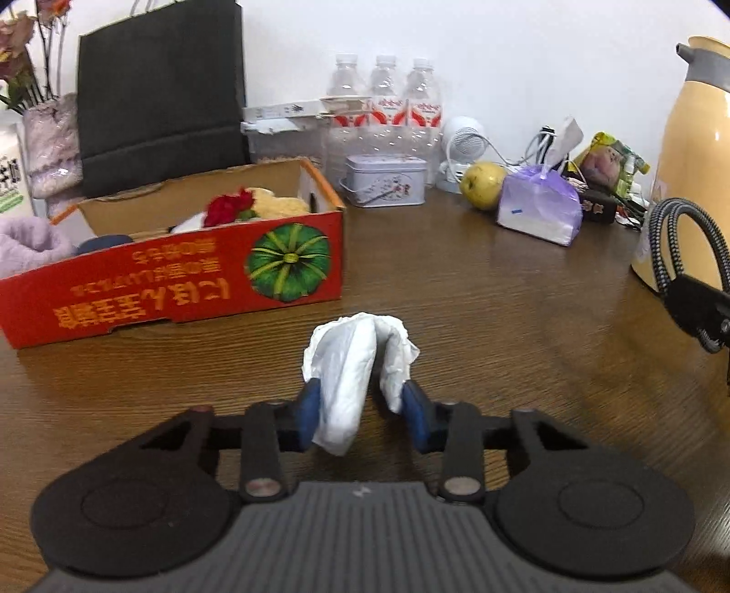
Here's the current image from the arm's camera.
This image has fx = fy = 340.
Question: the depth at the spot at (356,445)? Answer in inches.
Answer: The range from the camera to the spot at (356,445) is 6.1 inches.

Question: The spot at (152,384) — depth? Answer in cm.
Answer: In camera coordinates, the spot at (152,384) has a depth of 17.7 centimetres.

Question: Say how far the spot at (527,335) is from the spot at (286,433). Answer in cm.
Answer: Straight-line distance, the spot at (527,335) to the spot at (286,433): 19.2 centimetres.

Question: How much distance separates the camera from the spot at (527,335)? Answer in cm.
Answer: The spot at (527,335) is at a depth of 22.3 centimetres.

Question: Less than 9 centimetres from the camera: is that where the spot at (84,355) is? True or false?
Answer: False.

